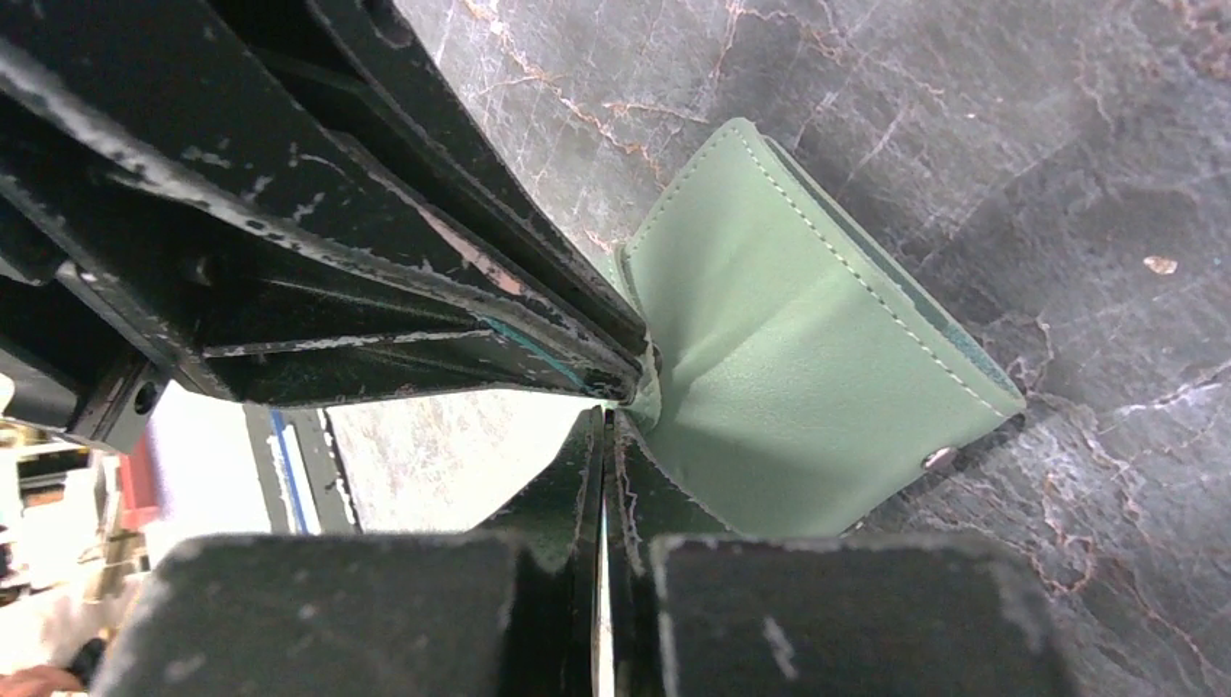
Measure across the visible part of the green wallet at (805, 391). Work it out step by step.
Real size ≈ 7.6 cm
Opposite edges: (640, 228), (902, 487)
Size in the image = √((902 - 640)² + (487 - 228)²) = 368 px
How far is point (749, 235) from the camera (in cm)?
12.5
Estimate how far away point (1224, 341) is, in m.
0.088
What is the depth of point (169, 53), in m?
0.062
